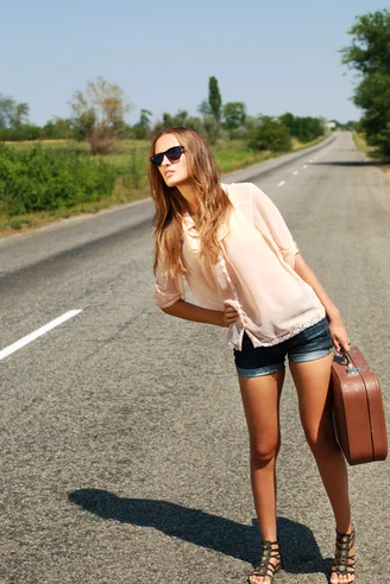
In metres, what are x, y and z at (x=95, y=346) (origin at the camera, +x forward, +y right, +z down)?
(7.04, -0.82, 0.45)

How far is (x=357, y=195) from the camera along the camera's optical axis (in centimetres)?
2370

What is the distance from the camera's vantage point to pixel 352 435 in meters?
2.87

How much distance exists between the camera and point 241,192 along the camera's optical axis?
2986 mm

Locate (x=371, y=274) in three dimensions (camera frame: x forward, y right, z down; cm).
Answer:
(1031, 213, -21)

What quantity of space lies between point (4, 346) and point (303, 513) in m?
4.02

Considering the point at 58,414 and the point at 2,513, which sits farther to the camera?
the point at 58,414

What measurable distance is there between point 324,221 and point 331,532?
13.4 m

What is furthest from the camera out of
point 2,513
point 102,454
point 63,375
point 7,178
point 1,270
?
point 7,178

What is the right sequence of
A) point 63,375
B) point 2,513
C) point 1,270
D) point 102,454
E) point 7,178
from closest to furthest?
1. point 2,513
2. point 102,454
3. point 63,375
4. point 1,270
5. point 7,178

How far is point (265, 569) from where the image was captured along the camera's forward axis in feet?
10.3

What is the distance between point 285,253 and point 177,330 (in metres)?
4.71

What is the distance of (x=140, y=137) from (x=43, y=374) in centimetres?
6518

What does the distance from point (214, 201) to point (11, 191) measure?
57.7 ft

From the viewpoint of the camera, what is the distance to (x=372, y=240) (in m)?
13.7

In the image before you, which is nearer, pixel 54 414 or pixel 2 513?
pixel 2 513

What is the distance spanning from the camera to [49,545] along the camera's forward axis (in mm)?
3487

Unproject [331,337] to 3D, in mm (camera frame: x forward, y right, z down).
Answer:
(3067, 490, 165)

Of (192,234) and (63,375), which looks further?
(63,375)

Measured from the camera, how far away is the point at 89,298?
30.4 ft

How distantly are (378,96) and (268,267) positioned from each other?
4280cm

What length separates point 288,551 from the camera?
3.41m

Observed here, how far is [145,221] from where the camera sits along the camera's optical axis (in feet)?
59.7
